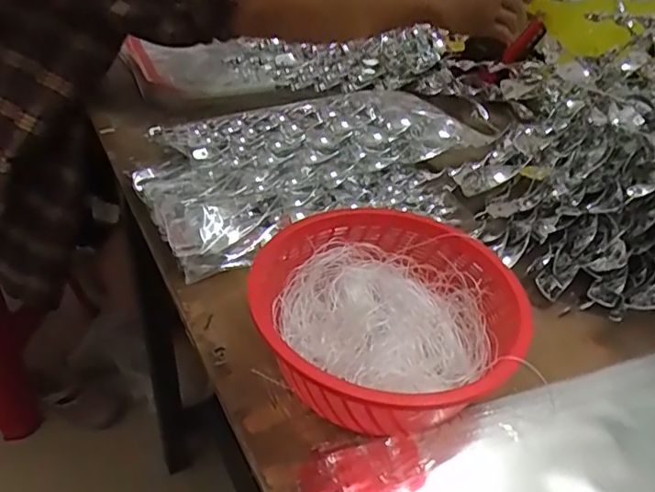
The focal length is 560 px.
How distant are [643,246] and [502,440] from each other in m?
0.26

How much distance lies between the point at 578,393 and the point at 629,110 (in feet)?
0.94

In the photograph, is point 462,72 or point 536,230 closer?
point 536,230

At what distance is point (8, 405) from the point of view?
1.03 meters

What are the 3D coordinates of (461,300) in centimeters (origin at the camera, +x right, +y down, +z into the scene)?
(10.3, 4.2, 43.1)

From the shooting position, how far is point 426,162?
1.964 feet

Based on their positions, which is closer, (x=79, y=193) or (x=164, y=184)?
(x=164, y=184)

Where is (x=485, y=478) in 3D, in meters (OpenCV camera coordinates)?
(0.097, 0.143, 0.347)

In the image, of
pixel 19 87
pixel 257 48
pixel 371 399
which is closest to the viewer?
pixel 371 399

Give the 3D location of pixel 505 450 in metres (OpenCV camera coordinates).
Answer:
(0.115, 0.131, 0.363)

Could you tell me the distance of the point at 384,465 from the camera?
13.49 inches

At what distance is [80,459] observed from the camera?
43.49 inches

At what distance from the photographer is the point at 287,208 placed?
0.51 metres

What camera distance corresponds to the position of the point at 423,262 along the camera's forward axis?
0.45m

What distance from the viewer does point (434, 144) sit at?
0.58 meters

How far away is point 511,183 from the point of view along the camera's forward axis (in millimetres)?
596

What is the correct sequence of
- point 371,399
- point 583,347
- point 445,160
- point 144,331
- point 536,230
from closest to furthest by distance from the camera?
point 371,399 → point 583,347 → point 536,230 → point 445,160 → point 144,331

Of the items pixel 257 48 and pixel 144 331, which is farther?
pixel 144 331

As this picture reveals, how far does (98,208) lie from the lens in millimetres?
774

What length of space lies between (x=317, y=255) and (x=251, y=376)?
103 mm

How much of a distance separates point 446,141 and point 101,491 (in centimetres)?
96.1

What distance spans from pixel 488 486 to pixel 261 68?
2.096 ft

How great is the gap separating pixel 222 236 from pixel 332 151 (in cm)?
16.4
